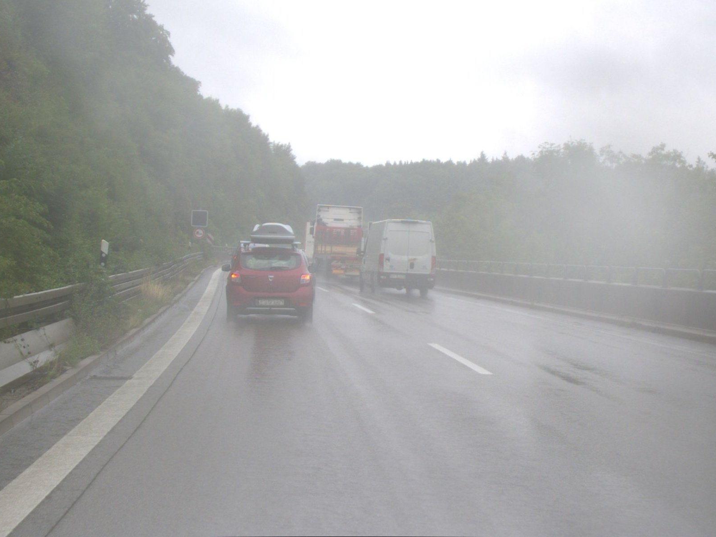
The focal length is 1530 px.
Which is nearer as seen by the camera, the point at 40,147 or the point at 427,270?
the point at 40,147

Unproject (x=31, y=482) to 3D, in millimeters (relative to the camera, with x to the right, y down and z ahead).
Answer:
(-2096, 1362, 9814)

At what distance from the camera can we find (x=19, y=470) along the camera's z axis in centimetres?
1000

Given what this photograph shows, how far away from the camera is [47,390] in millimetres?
14958

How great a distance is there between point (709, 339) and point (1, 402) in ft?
55.2

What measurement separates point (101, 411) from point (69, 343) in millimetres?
4040

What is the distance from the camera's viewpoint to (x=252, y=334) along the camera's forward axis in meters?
28.9

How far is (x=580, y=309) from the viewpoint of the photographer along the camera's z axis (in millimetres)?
37885

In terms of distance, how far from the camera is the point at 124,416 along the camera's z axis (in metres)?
13.5

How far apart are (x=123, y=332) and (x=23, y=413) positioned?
7759 mm

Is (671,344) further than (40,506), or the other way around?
(671,344)

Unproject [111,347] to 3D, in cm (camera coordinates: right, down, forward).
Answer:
(-311, 98, 1931)

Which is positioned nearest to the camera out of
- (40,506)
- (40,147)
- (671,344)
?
(40,506)

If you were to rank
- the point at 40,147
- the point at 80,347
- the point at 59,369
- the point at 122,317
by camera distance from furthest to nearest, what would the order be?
the point at 40,147 → the point at 122,317 → the point at 80,347 → the point at 59,369

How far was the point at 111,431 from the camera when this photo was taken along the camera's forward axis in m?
12.4

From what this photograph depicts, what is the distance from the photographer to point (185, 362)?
64.3 feet

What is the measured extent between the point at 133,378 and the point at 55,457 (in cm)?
649

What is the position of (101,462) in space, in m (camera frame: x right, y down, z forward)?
(-1.79, 1.34, 10.65)

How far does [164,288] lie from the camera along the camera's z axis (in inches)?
1355

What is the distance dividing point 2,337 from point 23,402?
68.5 inches

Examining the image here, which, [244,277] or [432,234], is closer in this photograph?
[244,277]

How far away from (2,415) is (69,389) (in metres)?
2.56

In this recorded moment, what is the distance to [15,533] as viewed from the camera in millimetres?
8022
